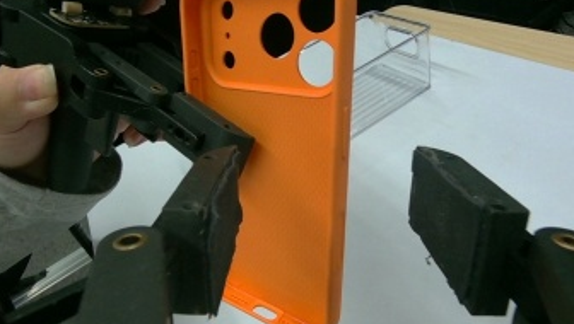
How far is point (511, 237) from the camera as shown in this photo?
2.75 inches

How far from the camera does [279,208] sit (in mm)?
161

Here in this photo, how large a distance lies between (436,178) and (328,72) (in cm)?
44.1

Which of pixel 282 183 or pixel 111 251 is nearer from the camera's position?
pixel 111 251

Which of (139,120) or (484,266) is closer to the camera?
(484,266)

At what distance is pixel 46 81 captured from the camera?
162 millimetres

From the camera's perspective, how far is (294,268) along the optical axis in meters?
0.164

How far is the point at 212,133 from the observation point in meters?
0.151

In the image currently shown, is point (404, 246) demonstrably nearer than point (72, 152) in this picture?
No

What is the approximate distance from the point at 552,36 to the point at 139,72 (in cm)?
50.4

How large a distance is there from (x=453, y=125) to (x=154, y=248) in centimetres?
35.6

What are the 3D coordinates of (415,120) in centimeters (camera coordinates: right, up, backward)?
(13.5, 4.4, -38.4)

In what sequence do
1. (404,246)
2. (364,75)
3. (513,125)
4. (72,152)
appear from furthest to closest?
(364,75) > (513,125) > (404,246) > (72,152)

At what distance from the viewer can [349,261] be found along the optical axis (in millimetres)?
288

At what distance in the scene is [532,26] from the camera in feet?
4.679

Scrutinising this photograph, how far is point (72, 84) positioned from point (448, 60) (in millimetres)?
420

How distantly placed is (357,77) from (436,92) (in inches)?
4.19

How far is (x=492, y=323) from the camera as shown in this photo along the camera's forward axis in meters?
0.227

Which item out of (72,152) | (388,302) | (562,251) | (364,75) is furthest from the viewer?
(364,75)

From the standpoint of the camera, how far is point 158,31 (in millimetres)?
203

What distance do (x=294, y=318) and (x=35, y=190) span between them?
0.178 m

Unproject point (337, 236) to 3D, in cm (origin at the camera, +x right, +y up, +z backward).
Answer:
(1.9, -2.8, -14.2)

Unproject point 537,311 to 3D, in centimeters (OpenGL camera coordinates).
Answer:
(4.4, -2.6, -6.4)
